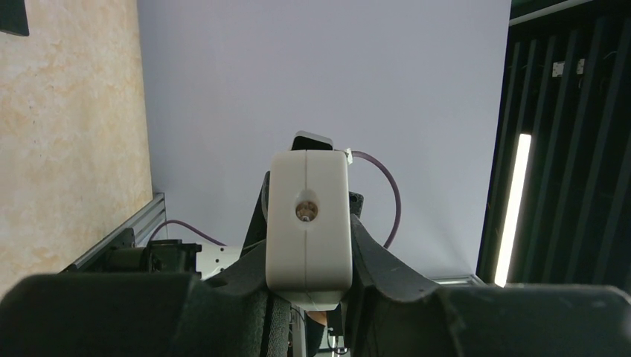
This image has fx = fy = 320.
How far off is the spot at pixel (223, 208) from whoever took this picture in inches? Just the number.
34.4
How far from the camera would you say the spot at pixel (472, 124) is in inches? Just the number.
35.8
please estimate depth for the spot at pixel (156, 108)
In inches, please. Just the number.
31.1
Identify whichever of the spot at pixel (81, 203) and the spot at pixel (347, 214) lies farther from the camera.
spot at pixel (81, 203)
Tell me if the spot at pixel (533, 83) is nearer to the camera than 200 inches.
Yep
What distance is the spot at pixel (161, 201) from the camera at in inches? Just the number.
32.5
